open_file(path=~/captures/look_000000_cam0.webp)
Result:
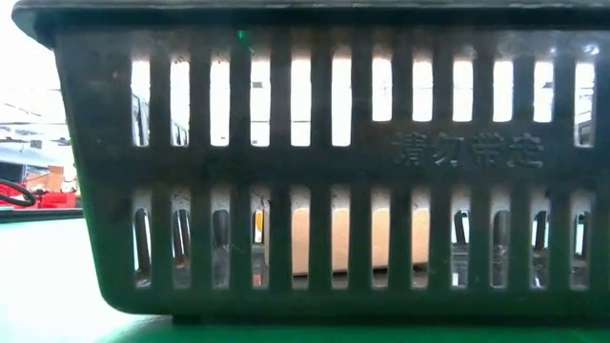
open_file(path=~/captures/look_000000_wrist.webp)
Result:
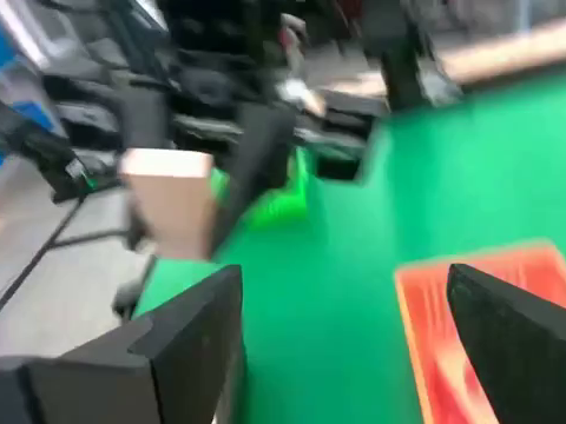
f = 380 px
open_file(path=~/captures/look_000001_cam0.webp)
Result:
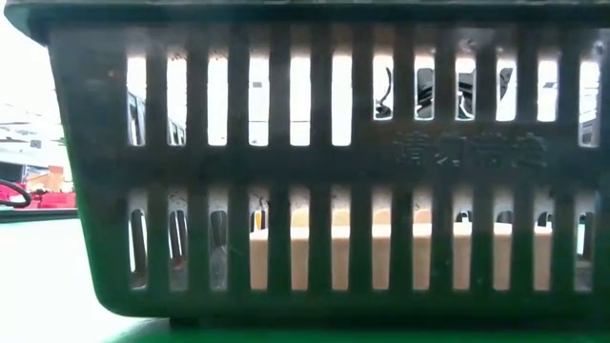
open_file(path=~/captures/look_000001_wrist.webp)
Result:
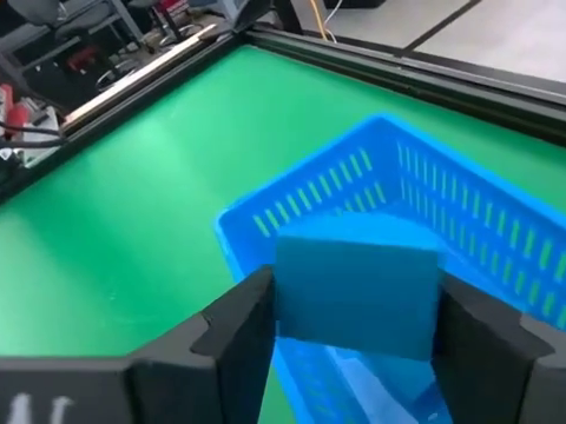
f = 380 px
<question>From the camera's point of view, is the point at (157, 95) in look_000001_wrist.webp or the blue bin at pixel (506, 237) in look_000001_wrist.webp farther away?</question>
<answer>The point at (157, 95) in look_000001_wrist.webp</answer>
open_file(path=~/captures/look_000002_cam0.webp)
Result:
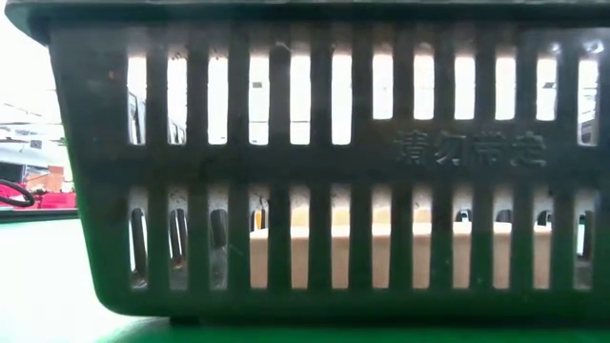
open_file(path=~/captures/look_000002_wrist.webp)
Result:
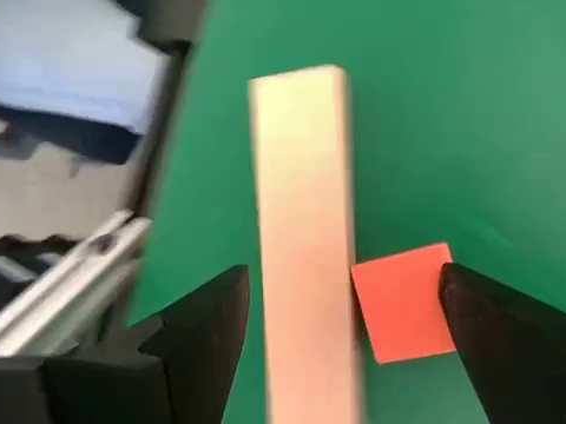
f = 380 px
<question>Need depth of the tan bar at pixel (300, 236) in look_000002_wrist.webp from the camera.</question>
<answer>0.121 meters</answer>
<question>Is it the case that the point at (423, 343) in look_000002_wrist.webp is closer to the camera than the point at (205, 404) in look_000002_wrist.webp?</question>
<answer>No</answer>
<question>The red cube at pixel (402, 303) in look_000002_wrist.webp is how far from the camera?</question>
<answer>0.109 meters</answer>
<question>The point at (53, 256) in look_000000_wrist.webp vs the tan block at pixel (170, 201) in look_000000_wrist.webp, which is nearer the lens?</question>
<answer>The tan block at pixel (170, 201) in look_000000_wrist.webp</answer>
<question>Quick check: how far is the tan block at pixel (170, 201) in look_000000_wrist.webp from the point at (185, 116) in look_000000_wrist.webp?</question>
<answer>0.079 meters</answer>
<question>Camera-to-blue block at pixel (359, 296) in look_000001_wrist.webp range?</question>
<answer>0.086 meters</answer>
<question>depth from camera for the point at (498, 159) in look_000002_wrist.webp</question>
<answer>0.115 meters</answer>
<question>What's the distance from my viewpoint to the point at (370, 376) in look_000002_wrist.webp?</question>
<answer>0.127 meters</answer>
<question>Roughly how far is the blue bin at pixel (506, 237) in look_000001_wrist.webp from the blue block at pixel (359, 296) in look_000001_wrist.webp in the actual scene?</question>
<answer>0.101 meters</answer>
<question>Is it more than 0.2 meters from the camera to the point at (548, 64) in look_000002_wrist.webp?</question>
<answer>No</answer>
